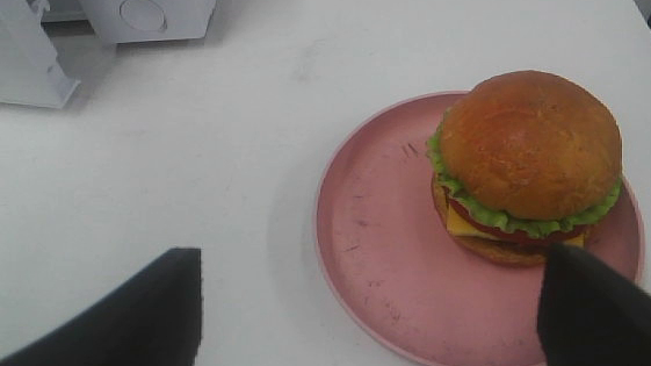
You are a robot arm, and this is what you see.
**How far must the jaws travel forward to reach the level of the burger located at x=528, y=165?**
That'd be 188mm.

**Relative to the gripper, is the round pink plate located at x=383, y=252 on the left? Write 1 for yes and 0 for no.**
0

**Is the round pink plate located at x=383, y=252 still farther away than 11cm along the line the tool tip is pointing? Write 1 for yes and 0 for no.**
1

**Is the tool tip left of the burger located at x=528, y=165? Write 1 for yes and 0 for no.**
1

